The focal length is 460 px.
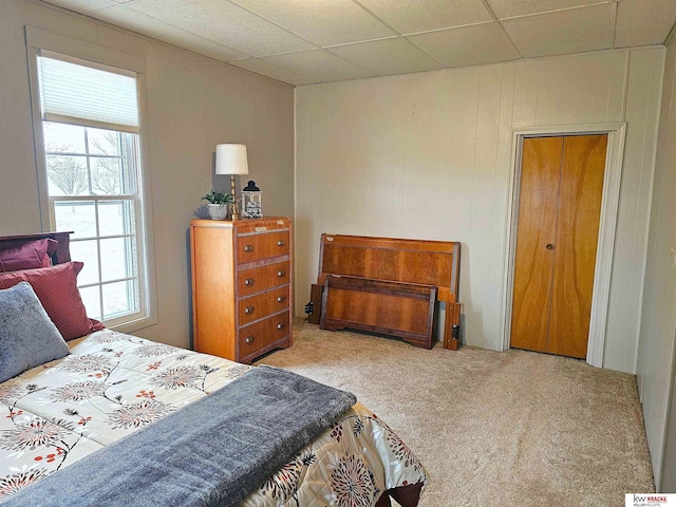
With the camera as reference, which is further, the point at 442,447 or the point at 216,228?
the point at 216,228

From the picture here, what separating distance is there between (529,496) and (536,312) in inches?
84.8

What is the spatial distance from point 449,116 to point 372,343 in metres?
2.17

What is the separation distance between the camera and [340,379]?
3385mm

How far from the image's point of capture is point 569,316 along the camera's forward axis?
3852mm

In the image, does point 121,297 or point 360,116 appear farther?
point 360,116

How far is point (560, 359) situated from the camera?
151 inches

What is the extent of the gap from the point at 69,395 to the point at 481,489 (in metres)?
1.85

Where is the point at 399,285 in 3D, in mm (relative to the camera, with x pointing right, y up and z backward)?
(582, -303, -4285)

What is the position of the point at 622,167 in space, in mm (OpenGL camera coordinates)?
(2145, 649, -3430)

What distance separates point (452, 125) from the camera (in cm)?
407

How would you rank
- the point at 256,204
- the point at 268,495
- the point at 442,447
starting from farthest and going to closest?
the point at 256,204 → the point at 442,447 → the point at 268,495

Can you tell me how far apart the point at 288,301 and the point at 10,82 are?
8.11ft

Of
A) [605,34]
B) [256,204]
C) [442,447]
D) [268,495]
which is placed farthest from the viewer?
[256,204]

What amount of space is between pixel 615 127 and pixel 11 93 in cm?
401

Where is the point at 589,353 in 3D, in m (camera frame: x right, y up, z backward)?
(2.06, -0.82, -3.73)

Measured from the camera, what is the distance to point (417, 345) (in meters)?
4.14

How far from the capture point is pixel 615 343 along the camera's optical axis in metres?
3.60

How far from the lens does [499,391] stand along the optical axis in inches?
127

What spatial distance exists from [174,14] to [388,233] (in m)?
2.59

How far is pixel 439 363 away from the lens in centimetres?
375

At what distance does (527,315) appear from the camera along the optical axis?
4031 millimetres
